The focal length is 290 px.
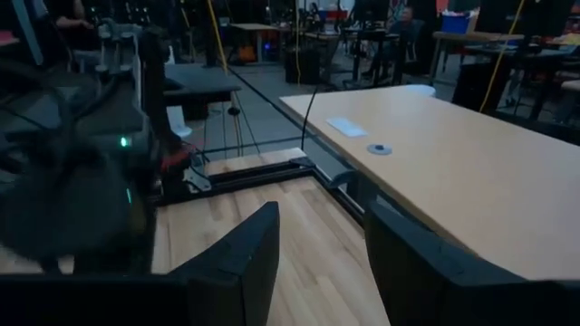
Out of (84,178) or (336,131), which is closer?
(84,178)

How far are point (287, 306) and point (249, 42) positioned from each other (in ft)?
19.09

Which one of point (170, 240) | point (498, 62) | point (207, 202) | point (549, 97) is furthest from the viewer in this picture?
point (549, 97)

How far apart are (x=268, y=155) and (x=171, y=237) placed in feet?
1.36

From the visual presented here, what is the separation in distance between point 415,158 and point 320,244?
44.7 centimetres

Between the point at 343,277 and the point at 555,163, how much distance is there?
0.77 m

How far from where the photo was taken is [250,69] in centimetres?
555.8

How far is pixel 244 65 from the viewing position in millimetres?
5775

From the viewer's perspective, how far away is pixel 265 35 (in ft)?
18.27

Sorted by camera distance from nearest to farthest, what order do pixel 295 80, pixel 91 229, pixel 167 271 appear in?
pixel 91 229
pixel 167 271
pixel 295 80

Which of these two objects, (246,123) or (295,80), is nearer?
(246,123)

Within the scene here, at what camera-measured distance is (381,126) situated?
1088mm

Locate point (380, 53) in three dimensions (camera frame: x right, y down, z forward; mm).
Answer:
(1346, -1703, 4474)

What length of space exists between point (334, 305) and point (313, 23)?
5.36m

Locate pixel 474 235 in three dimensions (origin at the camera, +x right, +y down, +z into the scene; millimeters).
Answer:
(359, 140, 572)

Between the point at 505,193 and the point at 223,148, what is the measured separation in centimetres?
230.1

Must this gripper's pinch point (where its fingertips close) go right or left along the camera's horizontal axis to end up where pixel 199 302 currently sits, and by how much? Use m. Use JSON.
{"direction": "left", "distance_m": 0.023}

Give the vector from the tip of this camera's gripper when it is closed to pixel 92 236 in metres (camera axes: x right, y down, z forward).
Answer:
(-0.134, 0.026, 0.071)

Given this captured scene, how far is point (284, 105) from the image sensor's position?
4.380 ft

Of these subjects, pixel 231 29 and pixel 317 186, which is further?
pixel 231 29

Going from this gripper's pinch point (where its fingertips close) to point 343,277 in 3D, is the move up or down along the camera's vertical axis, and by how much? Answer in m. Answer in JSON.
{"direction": "down", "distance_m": 0.183}

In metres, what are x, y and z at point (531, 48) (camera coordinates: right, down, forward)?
(1.870, -0.912, 2.265)

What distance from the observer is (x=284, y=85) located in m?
4.71

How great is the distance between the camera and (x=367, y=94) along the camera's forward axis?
145.9cm

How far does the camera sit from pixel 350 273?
0.53 metres

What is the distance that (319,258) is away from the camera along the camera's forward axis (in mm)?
561

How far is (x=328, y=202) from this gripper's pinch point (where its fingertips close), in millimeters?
619
